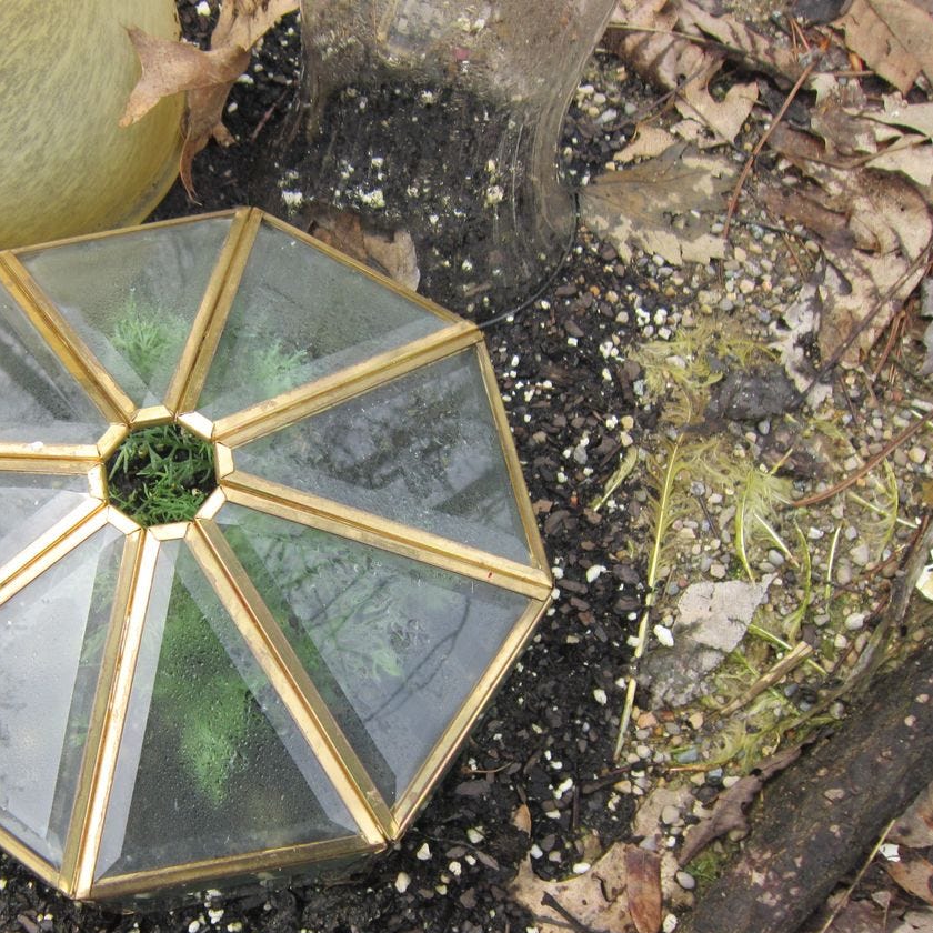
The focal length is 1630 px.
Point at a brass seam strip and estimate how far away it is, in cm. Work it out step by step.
Position in the image: (101, 712)
Edge pixels: (63, 892), (138, 528)
Size in pixels = sqrt((138 - 63)^2 + (892 - 528)^2) = 372 px
Physical size ≈ 14.7 cm
Distance = focal length * physical size / size in pixels = 1630 * 14.7 / 372 = 64.4 cm
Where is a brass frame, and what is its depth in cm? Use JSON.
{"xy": [204, 557], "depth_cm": 63.9}
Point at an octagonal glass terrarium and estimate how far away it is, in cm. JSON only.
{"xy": [178, 558], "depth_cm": 64.1}
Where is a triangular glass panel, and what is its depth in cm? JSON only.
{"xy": [17, 700], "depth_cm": 66.0}
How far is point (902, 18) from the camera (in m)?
0.95
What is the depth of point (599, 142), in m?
0.94
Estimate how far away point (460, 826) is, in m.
0.83
